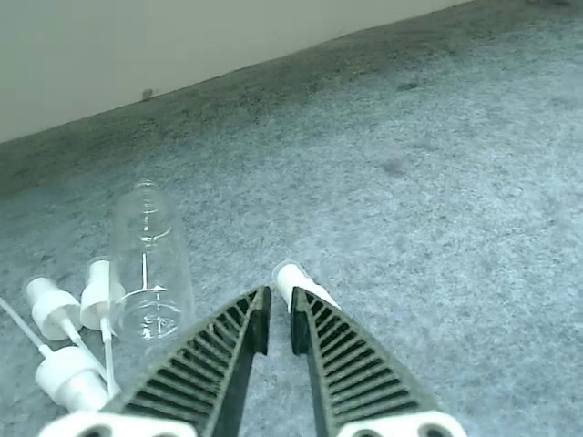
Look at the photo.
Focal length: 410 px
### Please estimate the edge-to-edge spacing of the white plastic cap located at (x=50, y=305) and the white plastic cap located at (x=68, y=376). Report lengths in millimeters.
21

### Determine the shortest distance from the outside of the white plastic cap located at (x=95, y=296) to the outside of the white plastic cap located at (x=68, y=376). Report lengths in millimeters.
16

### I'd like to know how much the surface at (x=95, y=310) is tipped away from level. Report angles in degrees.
63

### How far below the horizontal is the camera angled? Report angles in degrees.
45

